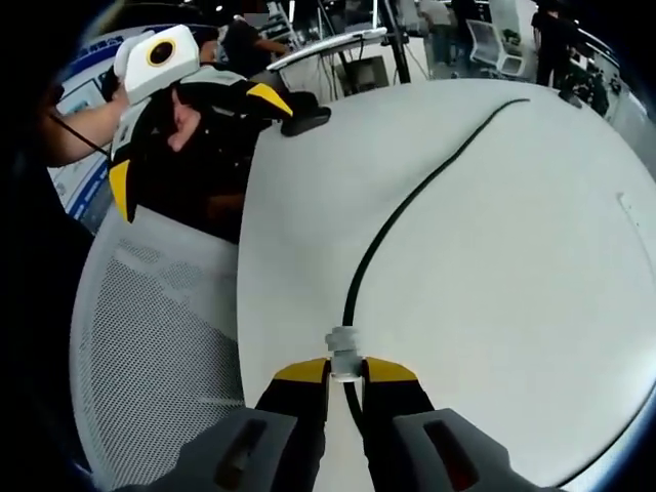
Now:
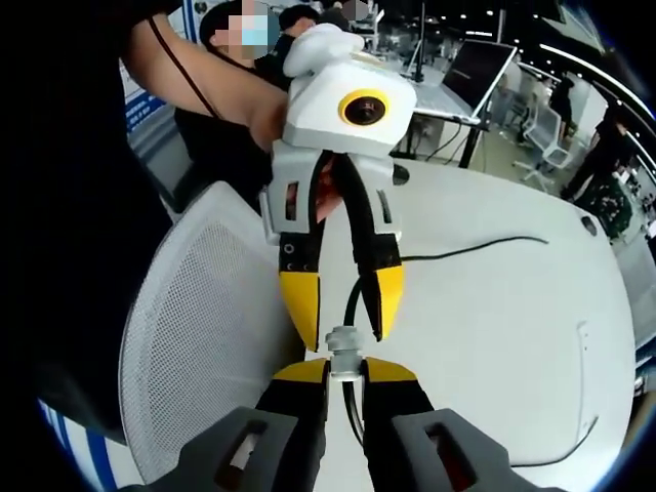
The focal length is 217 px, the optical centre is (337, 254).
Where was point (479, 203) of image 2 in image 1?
[427, 104]
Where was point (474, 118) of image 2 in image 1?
[377, 28]
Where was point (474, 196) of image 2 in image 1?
[418, 100]
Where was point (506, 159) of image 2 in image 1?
hidden
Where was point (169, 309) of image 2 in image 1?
[97, 336]
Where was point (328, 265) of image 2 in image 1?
[250, 237]
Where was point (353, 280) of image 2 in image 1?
[278, 241]
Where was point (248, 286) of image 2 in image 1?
[172, 294]
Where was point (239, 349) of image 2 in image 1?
[177, 368]
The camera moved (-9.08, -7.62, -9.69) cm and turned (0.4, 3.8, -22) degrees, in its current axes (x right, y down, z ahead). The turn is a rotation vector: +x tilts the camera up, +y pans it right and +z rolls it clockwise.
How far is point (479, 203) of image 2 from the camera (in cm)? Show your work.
In image 1: (427, 104)
Lens distortion: too large to triangulate
Depth ≈ 41.0 cm
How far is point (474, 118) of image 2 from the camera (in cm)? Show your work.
In image 1: (377, 28)
Lens distortion: too large to triangulate
Depth ≈ 35.7 cm
